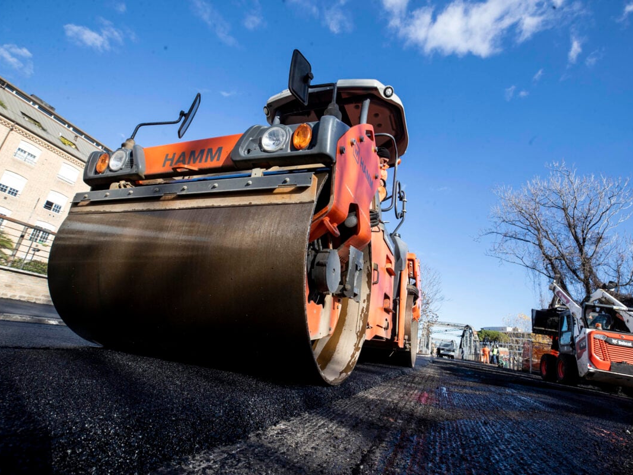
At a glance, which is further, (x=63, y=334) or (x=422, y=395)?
(x=63, y=334)

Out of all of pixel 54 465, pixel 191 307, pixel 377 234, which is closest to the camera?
pixel 54 465

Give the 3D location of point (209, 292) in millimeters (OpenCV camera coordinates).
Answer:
(-458, 235, 1514)

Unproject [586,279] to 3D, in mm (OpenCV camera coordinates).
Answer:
(10936, 1712, 13759)

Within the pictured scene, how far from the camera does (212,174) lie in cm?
202

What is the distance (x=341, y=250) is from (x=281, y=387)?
0.85 meters

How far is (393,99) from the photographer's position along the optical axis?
3.05m

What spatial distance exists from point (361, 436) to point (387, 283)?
2.61 metres

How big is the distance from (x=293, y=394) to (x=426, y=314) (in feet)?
103

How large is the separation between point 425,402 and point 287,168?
1.66m

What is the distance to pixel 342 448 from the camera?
1.02m

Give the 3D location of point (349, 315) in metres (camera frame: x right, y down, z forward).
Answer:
(0.25, 0.59, 2.64)

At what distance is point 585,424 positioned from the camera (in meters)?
2.08

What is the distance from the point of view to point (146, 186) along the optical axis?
1.91 metres

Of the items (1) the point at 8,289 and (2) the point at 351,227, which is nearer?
(2) the point at 351,227

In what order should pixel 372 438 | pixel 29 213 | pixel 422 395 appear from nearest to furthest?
pixel 372 438 < pixel 422 395 < pixel 29 213

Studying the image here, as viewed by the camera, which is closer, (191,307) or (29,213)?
(191,307)

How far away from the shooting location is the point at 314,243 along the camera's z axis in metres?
2.02

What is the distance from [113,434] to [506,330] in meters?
63.1

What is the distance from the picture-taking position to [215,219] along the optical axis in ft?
5.23

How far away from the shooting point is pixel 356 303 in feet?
8.79

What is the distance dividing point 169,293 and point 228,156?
2.55 feet

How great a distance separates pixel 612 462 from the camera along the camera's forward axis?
1249 mm
